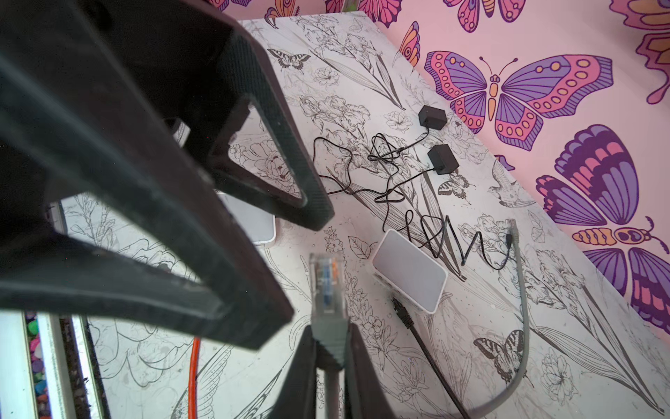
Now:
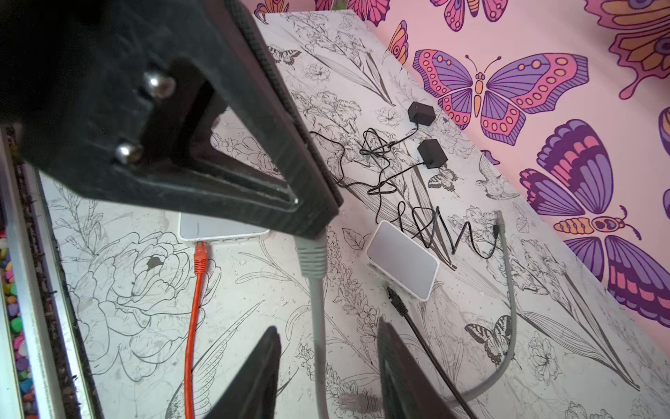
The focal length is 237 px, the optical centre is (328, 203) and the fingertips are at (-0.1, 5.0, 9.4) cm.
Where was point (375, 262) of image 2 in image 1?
[381, 272]
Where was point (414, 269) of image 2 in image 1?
[421, 279]
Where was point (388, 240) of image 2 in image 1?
[395, 249]
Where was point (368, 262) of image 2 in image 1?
[373, 271]
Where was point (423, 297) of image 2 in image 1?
[430, 310]
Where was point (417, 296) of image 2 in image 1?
[423, 308]
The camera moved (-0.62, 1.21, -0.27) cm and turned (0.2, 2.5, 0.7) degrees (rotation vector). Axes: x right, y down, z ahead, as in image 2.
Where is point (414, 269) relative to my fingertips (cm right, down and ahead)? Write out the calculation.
Match in image 1: (421, 279)
Lens distortion: small
Without the rotation = (421, 279) rotated by (-0.2, -2.5, -0.7) degrees = (410, 278)
Disparity in y = 278 - 269 = 9 px, too small to triangulate
Estimated depth ≈ 33.0 cm
Right of the camera ≈ 11.9 cm
Down from the camera ≈ 8.5 cm
Offset = (right, down, depth) - fingertips = (11.9, 8.5, 33.0) - (-0.1, 5.0, 9.4) = (12.0, 3.5, 23.6) cm
Would closing now pinch that exact spot? no
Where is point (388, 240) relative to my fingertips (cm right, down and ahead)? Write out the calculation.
Match in image 1: (395, 249)
Lens distortion: small
Without the rotation = (395, 249) rotated by (-0.2, -2.5, -0.7) degrees = (385, 249)
Disparity in y = 249 - 240 = 9 px, too small to triangulate
Estimated depth ≈ 34.0 cm
Right of the camera ≈ 8.7 cm
Down from the camera ≈ 4.9 cm
Offset = (right, down, depth) - fingertips = (8.7, 4.9, 34.0) - (-0.1, 5.0, 9.4) = (8.8, -0.1, 24.6) cm
Would closing now pinch that exact spot? no
